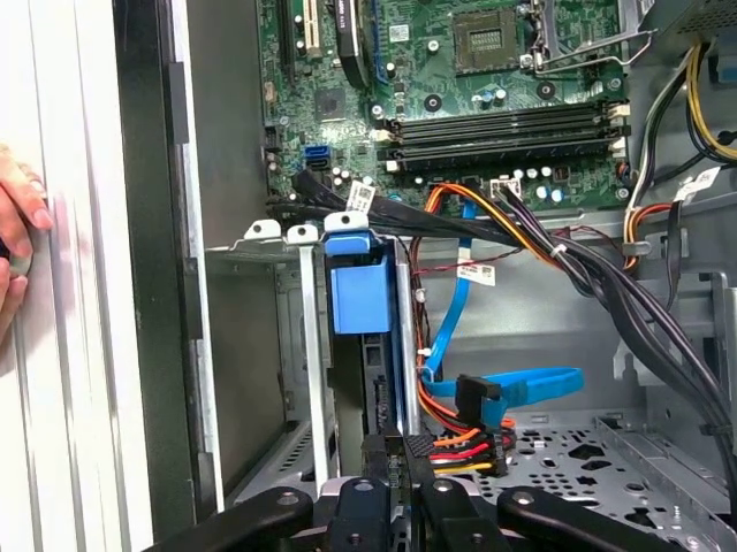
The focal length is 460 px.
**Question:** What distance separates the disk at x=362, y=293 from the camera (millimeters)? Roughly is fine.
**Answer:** 179

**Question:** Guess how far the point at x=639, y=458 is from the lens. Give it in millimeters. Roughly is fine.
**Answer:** 244

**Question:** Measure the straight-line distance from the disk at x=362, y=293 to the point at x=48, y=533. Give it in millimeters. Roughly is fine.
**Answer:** 387

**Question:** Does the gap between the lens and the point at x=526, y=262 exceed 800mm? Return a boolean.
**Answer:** false

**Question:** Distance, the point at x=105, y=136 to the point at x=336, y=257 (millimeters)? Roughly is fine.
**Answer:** 290

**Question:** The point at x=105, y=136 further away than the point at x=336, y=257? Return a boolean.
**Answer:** true

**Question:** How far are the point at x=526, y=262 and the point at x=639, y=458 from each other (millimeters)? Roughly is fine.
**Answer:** 140

